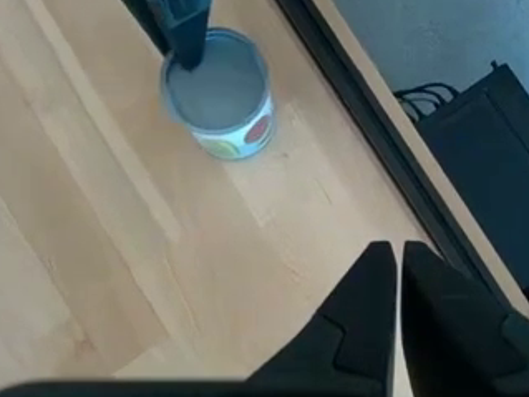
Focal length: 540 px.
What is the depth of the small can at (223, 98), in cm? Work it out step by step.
True size ≈ 5.9 cm
Edges: (186, 126), (266, 67)
Size in the image = √((266 - 186)² + (126 - 67)²) = 99 px
Distance from the camera = focal length × true size / size in the image = 540 × 5.9 / 99 = 32.2 cm
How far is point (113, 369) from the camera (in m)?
0.374
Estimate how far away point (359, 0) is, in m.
1.320
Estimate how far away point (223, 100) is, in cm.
32.2
